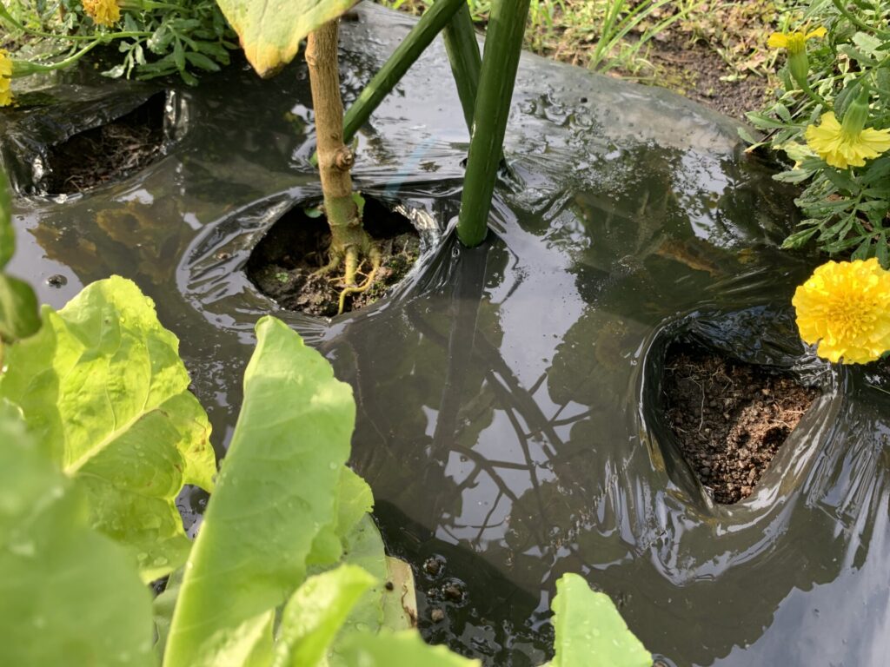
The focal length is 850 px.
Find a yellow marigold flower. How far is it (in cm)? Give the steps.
Pixel: (793, 39)
Opposite edges: (767, 44), (824, 34)
Size in the image = sqrt((824 - 767)^2 + (44 - 34)^2) = 58 px
Physical size ≈ 4.3 cm
Depth = focal length * physical size / size in the image = 850 * 4.3 / 58 = 63.0 cm
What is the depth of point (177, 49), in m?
0.798
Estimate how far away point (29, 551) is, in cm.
29.6
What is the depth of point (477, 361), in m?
0.657
